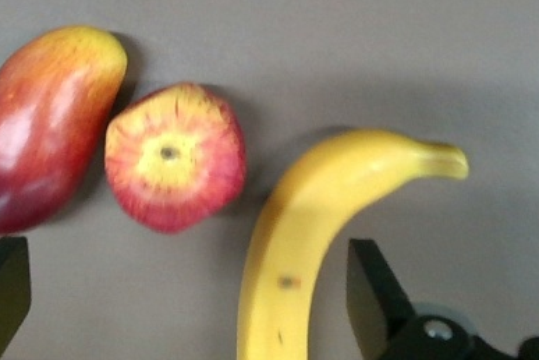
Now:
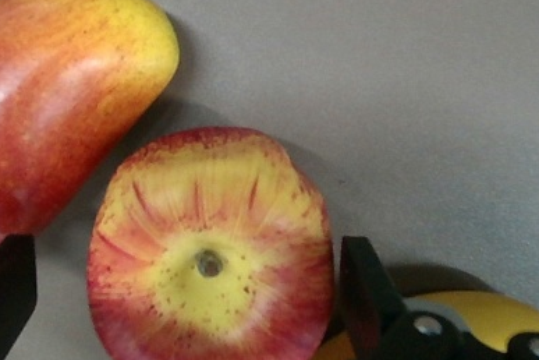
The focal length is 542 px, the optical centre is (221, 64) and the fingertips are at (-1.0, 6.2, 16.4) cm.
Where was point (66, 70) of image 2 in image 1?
[63, 81]
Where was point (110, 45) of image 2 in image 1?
[82, 60]
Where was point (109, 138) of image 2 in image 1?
[101, 113]
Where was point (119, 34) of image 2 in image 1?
[85, 53]
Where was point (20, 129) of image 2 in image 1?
[48, 121]
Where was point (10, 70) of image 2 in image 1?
[33, 92]
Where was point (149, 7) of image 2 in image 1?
[98, 33]
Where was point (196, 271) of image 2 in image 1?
[162, 159]
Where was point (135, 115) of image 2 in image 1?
[111, 95]
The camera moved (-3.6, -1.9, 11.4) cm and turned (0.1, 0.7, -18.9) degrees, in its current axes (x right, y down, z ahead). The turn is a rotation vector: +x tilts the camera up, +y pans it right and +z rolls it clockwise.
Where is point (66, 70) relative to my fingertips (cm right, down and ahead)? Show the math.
In image 1: (63, 81)
Lens distortion: small
Corrected for the turn = (63, 81) rotated by (-0.1, -0.7, 18.9) degrees = (59, 29)
Parallax in y = 29 - 70 = -41 px
Pixels from centre = 29 - 64 = -35 px
Depth = (focal length * move down - pixels from centre * move ahead) / parallax = (542 * (-1.9) - (-35) * 11.4) / (-41) = (-1029.8 - (-399)) / (-41) = -630.8 / (-41) = 15.4 cm
Right of the camera = (x - centre x) * depth / focal length = (66 - 221) * 15.4 / 542 = -4.4 cm
Down from the camera = (y - centre y) * depth / focal length = (70 - 64) * 15.4 / 542 = 0.2 cm
Offset = (right, down, depth) - fingertips = (-4.4, 0.2, 15.4) - (-1.0, 6.2, 16.4) = (-3.4, -6.0, -1.0) cm
Is that point where the fingertips would close? no
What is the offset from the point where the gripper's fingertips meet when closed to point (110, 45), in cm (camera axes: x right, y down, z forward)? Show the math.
In image 1: (82, 60)
Lens distortion: small
Corrected for the turn = (82, 60) rotated by (-0.1, -0.7, 18.9) degrees = (84, 15)
Parallax in y = 15 - 45 = -30 px
Pixels from centre = 15 - 64 = -49 px
Depth = (focal length * move down - pixels from centre * move ahead) / parallax = (542 * (-1.9) - (-49) * 11.4) / (-30) = (-1029.8 - (-558.6)) / (-30) = -471.2 / (-30) = 15.7 cm
Right of the camera = (x - centre x) * depth / focal length = (110 - 221) * 15.7 / 542 = -3.2 cm
Down from the camera = (y - centre y) * depth / focal length = (45 - 64) * 15.7 / 542 = -0.6 cm
Offset = (right, down, depth) - fingertips = (-3.2, -0.6, 15.7) - (-1.0, 6.2, 16.4) = (-2.2, -6.8, -0.7) cm
Is that point where the fingertips would close? no
